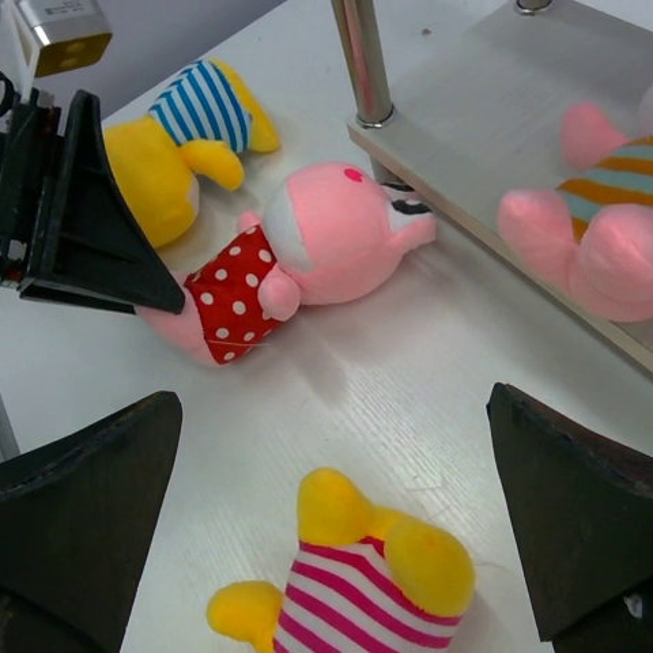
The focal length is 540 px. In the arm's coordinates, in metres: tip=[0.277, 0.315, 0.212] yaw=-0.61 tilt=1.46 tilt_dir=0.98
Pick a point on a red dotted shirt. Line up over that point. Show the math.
Red dotted shirt: pixel (223, 289)
Where the gripper would land: (402, 521)
Gap right in the image ≈ -0.099 m
Gap up in the image ≈ 0.140 m
Image right, in the arm's axes = (cos(yaw), sin(yaw)) = (cos(-0.61), sin(-0.61)) = (0.820, -0.573)
Image up, in the arm's axes = (-sin(yaw), cos(yaw)) = (0.573, 0.820)
Move = gap right × image right + gap up × image up = -0.099 × (0.820, -0.573) + 0.140 × (0.573, 0.820) = (-0.001, 0.172) m
New position = tip + move = (0.277, 0.315) + (-0.001, 0.172) = (0.276, 0.487) m
Length of the move = √((-0.001)² + 0.172²) = 0.172 m
Already lined up (within 0.02 m)? 0.172 ≥ 0.02, so no
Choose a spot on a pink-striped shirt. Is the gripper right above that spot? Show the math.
Pink-striped shirt: pixel (344, 606)
Where the gripper would land: (402, 521)
Gap right in the image ≈ -0.026 m
Gap up in the image ≈ -0.038 m
Image right, in the arm's axes = (cos(yaw), sin(yaw)) = (cos(-0.61), sin(-0.61)) = (0.820, -0.573)
Image up, in the arm's axes = (-sin(yaw), cos(yaw)) = (0.573, 0.820)
Move = gap right × image right + gap up × image up = -0.026 × (0.820, -0.573) + (-0.038) × (0.573, 0.820) = (-0.043, -0.016) m
New position = tip + move = (0.277, 0.315) + (-0.043, -0.016) = (0.234, 0.299) m
Length of the move = √((-0.043)² + (-0.016)²) = 0.046 m
Lined up (within 0.02 m)? 0.046 ≥ 0.02, so no
